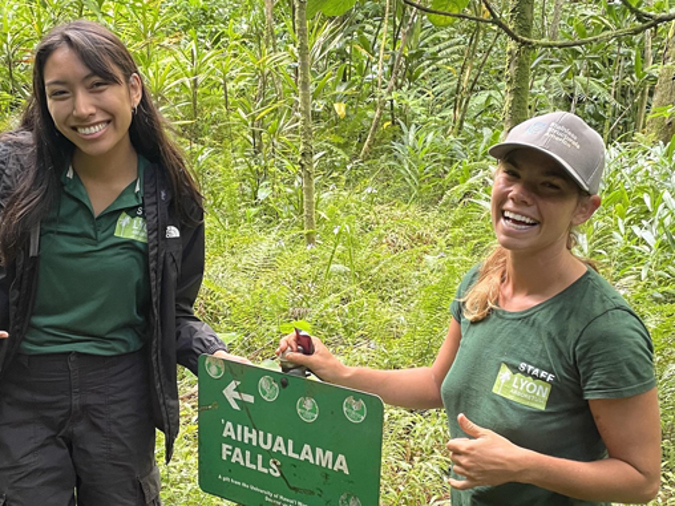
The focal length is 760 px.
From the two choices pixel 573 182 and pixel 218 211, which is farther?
pixel 218 211

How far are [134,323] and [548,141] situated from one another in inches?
43.1

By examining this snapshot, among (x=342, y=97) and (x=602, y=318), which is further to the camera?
(x=342, y=97)

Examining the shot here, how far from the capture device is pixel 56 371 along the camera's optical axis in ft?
5.97

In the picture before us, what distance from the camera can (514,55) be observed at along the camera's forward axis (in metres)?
2.95

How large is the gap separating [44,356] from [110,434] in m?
0.25

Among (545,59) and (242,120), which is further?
(545,59)

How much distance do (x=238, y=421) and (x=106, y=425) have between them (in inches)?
17.5

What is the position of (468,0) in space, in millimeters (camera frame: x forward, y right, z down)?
(1728, 298, -575)

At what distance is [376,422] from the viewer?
56.5 inches

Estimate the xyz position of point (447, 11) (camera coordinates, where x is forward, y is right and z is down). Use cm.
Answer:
(180, 26, -57)

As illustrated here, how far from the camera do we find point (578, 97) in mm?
7398

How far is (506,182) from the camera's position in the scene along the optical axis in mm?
1446

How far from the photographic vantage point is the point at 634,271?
4.06 metres

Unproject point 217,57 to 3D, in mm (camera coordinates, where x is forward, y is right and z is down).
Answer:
(6052, -956, -1553)

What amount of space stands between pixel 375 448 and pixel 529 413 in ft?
0.99

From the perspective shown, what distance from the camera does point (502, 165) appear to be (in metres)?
1.46

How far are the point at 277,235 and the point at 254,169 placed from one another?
1118 mm

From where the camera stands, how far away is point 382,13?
8.07 metres

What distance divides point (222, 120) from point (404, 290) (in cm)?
285

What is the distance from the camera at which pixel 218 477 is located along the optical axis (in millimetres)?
1654

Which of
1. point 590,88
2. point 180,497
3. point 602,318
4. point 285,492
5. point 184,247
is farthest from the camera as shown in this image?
point 590,88

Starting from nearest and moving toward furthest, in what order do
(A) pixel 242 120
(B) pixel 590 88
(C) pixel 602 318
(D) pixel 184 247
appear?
(C) pixel 602 318, (D) pixel 184 247, (A) pixel 242 120, (B) pixel 590 88
